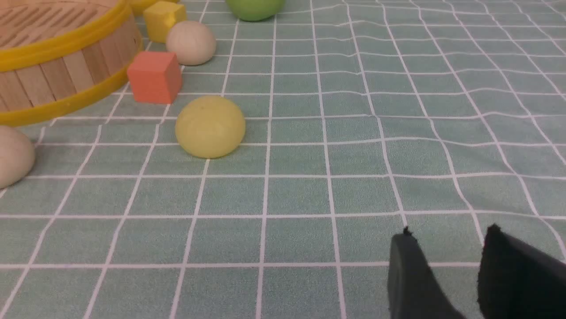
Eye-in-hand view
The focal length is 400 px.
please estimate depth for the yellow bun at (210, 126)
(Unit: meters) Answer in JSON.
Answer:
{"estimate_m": 0.30}
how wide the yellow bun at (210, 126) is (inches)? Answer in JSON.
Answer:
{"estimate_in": 2}
